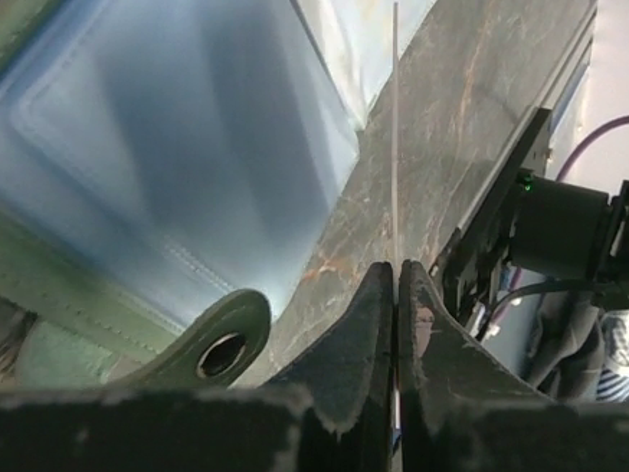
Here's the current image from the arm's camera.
- In the actual world, the spot at x=166, y=331 is how far from the spot at x=196, y=258? (in centimetres) No need to be exact.
- About 2 cm, straight-line.
- In the actual world, the spot at x=605, y=337 is how far from the spot at x=291, y=144? (in centimetres) No need to be exact.
- About 71 cm, straight-line.
- In the actual world, the spot at x=540, y=321 is how far from the spot at x=177, y=268? (in centimetres) No need to be exact.
- About 65 cm, straight-line.
- whats closer to the camera the spot at x=291, y=144 or the spot at x=102, y=233
- the spot at x=102, y=233
- Depth reading at the spot at x=605, y=337? (in centimetres) No need to be exact.
- The camera is 74 cm from the spot at x=605, y=337.
